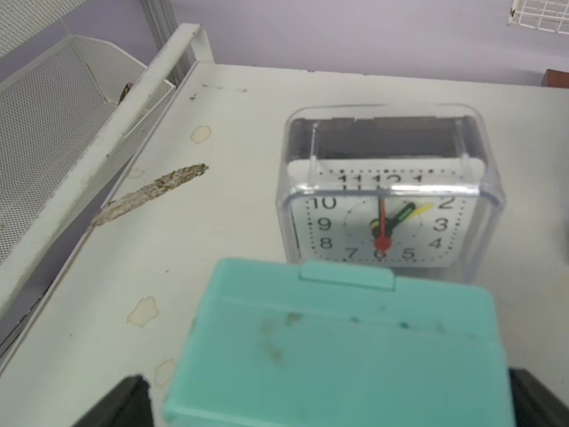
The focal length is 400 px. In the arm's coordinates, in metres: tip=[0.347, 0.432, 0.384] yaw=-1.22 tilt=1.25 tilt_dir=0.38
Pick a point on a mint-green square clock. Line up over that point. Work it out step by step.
Mint-green square clock: at (345, 373)
Going straight down, the gripper lands at: (324, 394)
Gap right in the image ≈ 0.006 m
Gap up in the image ≈ -0.007 m, ignoring height (the point only appears above the landing spot because of the viewpoint)
Image right, in the arm's axes = (cos(yaw), sin(yaw)) = (cos(-1.22), sin(-1.22)) = (0.344, -0.939)
Image up, in the arm's axes = (-sin(yaw), cos(yaw)) = (0.939, 0.344)
Move = gap right × image right + gap up × image up = 0.006 × (0.344, -0.939) + (-0.007) × (0.939, 0.344) = (-0.005, -0.008) m
New position = tip + move = (0.347, 0.432) + (-0.005, -0.008) = (0.342, 0.424) m
Distance to move = √((-0.005)² + (-0.008)²) = 0.009 m
Lined up before the move (within 0.02 m)? 0.009 < 0.02, so yes
